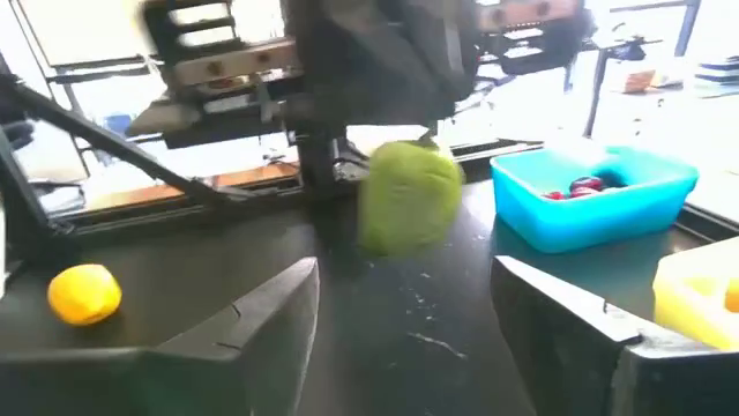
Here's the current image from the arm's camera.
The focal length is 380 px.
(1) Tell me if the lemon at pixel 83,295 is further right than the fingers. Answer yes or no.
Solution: No
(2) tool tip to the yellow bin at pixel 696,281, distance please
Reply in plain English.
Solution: The separation between the fingertips and the yellow bin at pixel 696,281 measures 26 cm.
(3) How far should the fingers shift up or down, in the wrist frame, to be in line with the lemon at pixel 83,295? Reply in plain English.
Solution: In the tool frame, the up-or-down offset from the tool line to the lemon at pixel 83,295 is 13 cm down.
